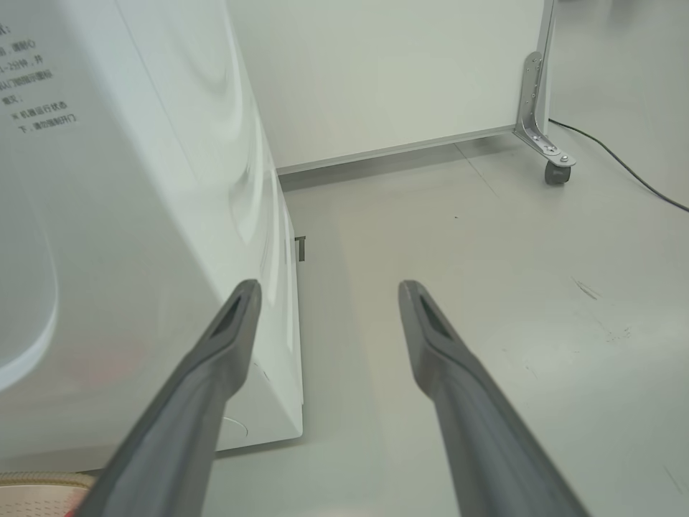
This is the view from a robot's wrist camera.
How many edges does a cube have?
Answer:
Twelve edges
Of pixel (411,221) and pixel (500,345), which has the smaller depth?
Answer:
Pixel (500,345)
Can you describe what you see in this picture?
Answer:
Two grey gripper fingers reach over a pale, scuffed floor, with a white appliance on the left, part of a tan container in the bottom corner, and a white panel on a wheeled stand at the back.
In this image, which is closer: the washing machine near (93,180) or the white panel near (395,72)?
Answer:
The washing machine
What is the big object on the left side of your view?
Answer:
It is a white appliance that looks like a front-loading washing machine.
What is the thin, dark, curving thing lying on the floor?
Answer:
A black cable
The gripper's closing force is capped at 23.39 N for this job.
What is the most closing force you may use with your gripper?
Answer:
You told me to keep the closing force to no more than 23.39 N.
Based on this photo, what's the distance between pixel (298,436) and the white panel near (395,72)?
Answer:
Approximately 0.713 metres
